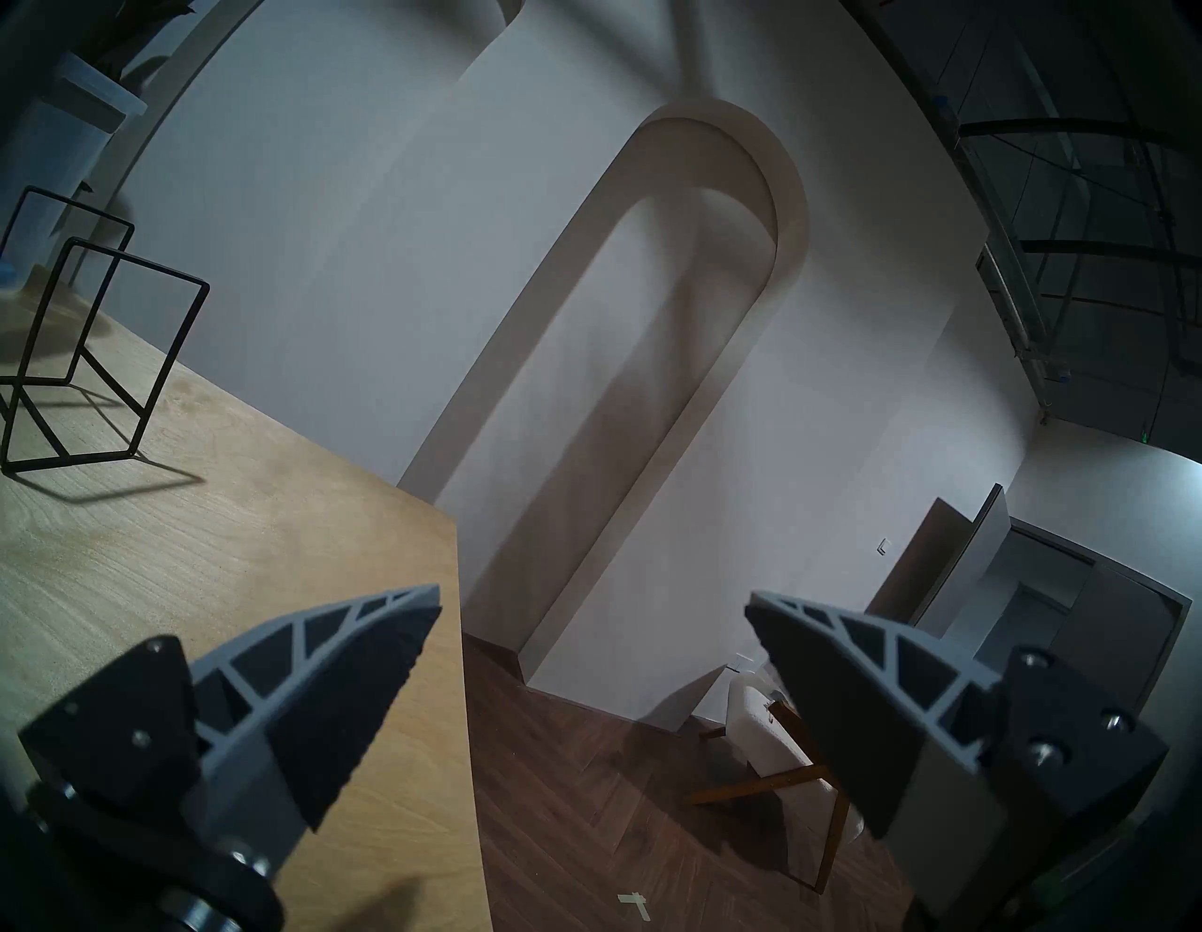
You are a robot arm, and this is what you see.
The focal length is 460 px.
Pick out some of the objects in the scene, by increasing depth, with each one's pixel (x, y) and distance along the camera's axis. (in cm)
- white chair: [772, 737], 157.4 cm
- gray door: [950, 593], 247.2 cm

